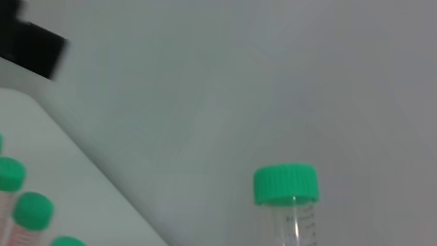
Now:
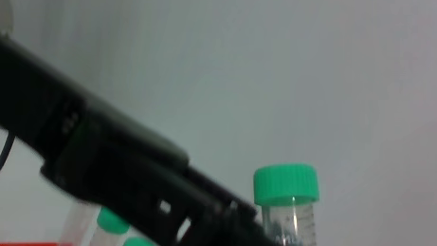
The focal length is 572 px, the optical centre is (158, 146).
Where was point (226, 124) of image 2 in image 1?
[120, 59]
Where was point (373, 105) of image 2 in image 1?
[251, 25]
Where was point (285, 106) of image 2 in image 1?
[173, 35]
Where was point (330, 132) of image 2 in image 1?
[214, 56]
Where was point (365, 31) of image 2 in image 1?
out of view
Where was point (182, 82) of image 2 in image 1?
[75, 19]
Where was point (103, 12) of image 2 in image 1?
out of view
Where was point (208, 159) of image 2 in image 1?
[105, 95]
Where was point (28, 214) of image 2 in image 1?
out of view
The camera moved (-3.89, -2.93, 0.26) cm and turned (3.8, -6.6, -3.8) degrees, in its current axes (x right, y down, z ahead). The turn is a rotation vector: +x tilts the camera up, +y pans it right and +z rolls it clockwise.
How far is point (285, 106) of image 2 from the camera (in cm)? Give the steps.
Same point in image 1: (173, 35)
Lens distortion: small
With the camera's turn undone = (173, 35) rotated by (-3.8, 6.6, 3.8) degrees = (245, 76)
Disparity in x = 245 - 285 = -40 px
Pixels from centre = 245 - 158 = 87 px
Depth = (focal length * move right - pixels from centre * move ahead) / disparity = (572 * (-3.89) - 87 * 0.26) / (-40) = (-2225.08 - 22.62) / (-40) = -2247.7 / (-40) = 56.2 cm
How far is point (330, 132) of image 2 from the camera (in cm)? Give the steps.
Same point in image 1: (214, 56)
Lens distortion: small
With the camera's turn undone = (214, 56) rotated by (-3.8, 6.6, 3.8) degrees = (286, 99)
Disparity in x = 286 - 330 = -44 px
Pixels from centre = 286 - 158 = 128 px
Depth = (focal length * move right - pixels from centre * move ahead) / disparity = (572 * (-3.89) - 128 * 0.26) / (-44) = (-2225.08 - 33.28) / (-44) = -2258.36 / (-44) = 51.3 cm
